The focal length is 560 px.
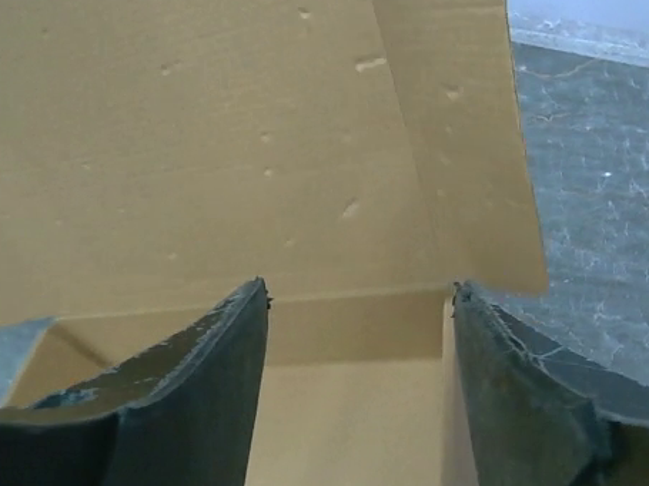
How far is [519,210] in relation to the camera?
0.222 meters

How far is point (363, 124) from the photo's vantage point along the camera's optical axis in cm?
22.0

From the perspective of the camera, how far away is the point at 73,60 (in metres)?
0.236

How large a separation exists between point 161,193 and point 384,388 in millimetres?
152

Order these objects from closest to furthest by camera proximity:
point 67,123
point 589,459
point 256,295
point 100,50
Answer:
point 589,459, point 256,295, point 100,50, point 67,123

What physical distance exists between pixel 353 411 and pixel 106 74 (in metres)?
0.202

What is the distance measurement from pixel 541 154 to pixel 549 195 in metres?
0.049

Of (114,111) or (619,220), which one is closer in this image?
(114,111)

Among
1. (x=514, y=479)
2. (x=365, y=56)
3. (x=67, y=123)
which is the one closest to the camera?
(x=514, y=479)

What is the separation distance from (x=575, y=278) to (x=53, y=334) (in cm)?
36.0

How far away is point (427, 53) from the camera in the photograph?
0.193m

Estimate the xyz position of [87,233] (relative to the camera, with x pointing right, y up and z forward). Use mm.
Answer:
(-123, 5, 300)

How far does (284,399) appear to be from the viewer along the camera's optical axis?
32.1cm

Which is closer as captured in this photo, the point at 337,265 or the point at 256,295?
the point at 256,295

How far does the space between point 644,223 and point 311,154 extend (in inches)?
11.71

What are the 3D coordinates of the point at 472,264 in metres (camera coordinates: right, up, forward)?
(0.067, -0.010, 0.249)

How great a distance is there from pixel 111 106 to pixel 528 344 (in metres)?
0.210

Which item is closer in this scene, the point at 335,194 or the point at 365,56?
the point at 365,56

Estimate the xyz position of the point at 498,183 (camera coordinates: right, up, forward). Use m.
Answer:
(0.069, 0.024, 0.217)

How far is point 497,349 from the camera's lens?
100mm

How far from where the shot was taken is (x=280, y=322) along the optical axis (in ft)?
1.012

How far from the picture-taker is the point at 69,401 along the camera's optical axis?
76 mm

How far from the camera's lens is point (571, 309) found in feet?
1.204
